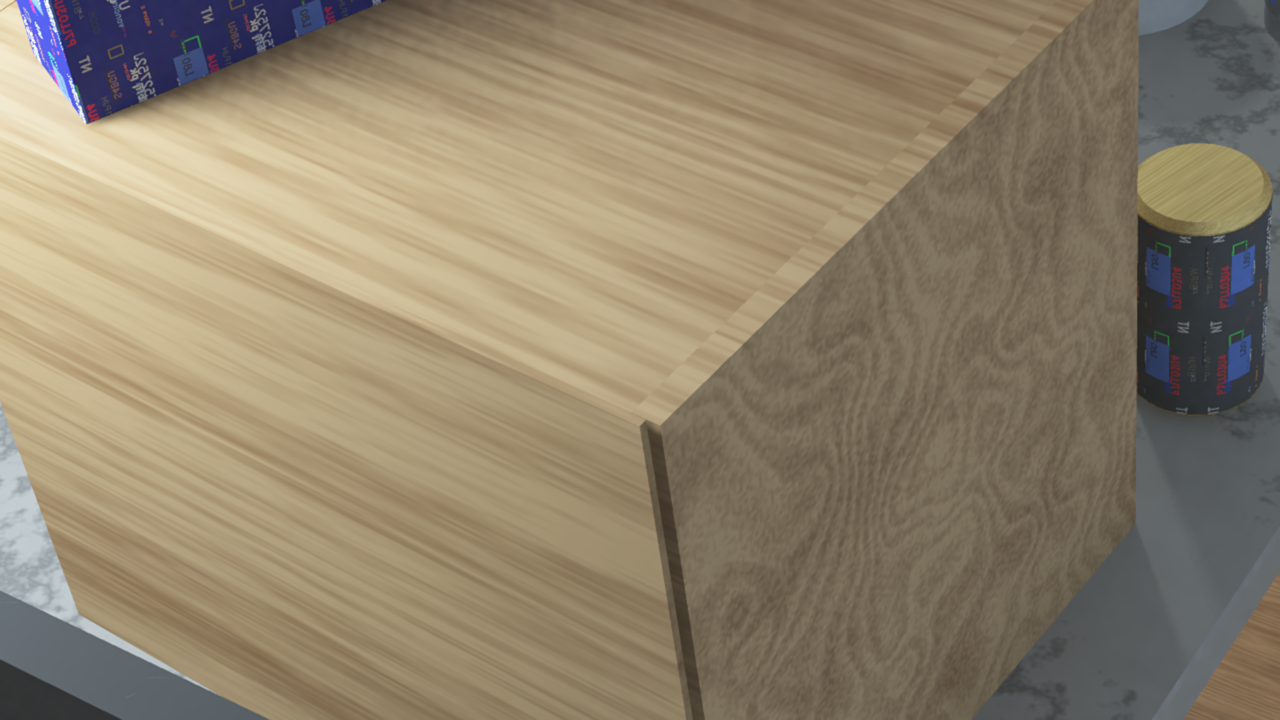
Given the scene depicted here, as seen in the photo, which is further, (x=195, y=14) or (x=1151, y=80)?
(x=1151, y=80)

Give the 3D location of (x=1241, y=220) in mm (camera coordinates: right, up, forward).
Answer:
(274, 63, 1263)

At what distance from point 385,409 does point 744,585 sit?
147 millimetres

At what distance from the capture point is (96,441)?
1.199m

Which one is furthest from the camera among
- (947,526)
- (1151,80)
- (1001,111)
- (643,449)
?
(1151,80)

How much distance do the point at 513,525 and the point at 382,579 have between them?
0.368ft

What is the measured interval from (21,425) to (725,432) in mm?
417

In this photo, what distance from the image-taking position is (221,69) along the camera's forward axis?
1100 millimetres

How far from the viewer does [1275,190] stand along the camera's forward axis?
4.794 feet

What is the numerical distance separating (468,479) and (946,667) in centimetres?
26.8

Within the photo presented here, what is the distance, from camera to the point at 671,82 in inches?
41.68

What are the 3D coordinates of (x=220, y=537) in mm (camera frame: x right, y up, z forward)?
(-178, -75, 1178)

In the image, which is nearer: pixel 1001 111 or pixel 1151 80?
pixel 1001 111

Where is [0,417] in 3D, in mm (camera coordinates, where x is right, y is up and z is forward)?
(-333, -30, 1444)

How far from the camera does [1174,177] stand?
50.69 inches

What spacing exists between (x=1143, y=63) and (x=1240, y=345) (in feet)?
0.953

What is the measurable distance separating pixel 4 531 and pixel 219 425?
30.9cm

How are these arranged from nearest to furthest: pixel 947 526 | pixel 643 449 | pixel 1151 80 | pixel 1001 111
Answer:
pixel 643 449
pixel 1001 111
pixel 947 526
pixel 1151 80

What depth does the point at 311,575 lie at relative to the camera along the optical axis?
3.754ft

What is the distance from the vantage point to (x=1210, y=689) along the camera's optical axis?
7.986 ft

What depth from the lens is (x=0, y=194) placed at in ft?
3.654

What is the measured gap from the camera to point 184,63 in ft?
3.572

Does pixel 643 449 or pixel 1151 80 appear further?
pixel 1151 80
